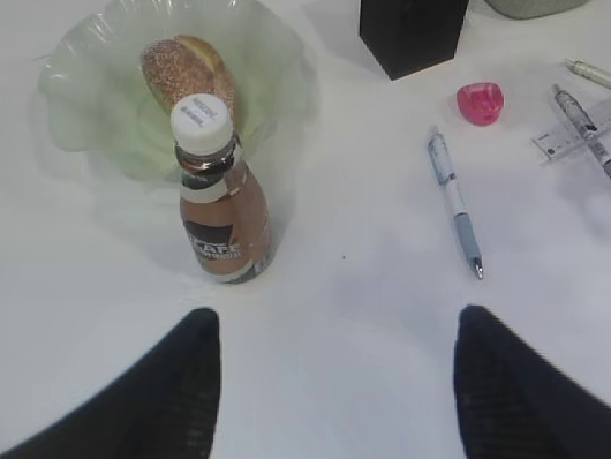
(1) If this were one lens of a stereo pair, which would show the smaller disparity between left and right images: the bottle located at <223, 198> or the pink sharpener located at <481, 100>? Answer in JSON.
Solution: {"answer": "the pink sharpener"}
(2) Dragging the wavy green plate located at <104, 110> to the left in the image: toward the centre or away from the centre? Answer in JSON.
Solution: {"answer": "away from the centre"}
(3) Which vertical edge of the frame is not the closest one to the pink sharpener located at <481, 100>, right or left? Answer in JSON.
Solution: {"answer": "left"}
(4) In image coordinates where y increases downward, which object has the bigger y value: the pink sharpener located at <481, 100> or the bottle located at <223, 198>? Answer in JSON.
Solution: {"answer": "the bottle"}
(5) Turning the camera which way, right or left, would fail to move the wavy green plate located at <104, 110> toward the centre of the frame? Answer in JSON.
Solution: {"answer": "right"}
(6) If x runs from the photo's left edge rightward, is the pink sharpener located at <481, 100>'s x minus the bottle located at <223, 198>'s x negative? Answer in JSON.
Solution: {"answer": "no"}
